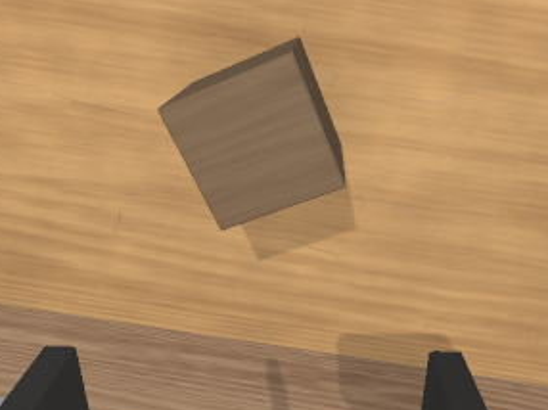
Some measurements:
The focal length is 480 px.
Q1. The cube seen at (x=257, y=136) is it farther from camera than point (x=29, y=271)? Return JSON.
A1. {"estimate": false}

Q2. Point (x=87, y=318) is it farther from camera than point (x=351, y=219)? Return JSON.
A2. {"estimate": true}

Q3. Point (x=227, y=192) is it farther from camera than point (x=100, y=217)? Return JSON.
A3. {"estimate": false}

Q4. For this image, determine the depth of point (x=261, y=192). Use centimetres. Return JSON.
A4. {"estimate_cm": 19.5}

Q5. How far are the cube seen at (x=257, y=136) and point (x=261, y=192) from each other? Use centimetres. Return JSON.
A5. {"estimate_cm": 2.3}

